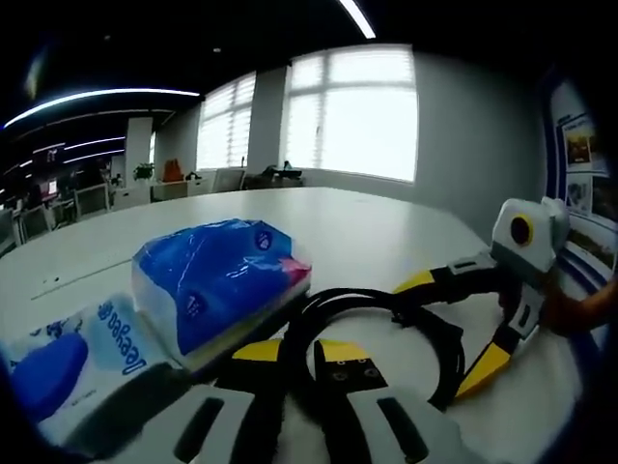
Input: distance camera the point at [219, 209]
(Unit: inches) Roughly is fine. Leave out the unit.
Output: 22
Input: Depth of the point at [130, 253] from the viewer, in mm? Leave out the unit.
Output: 234
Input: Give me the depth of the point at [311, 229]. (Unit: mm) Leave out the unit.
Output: 421
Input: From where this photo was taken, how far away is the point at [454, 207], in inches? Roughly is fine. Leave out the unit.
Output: 63
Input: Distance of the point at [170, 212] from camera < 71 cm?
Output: Yes.
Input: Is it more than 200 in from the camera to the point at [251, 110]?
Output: No.
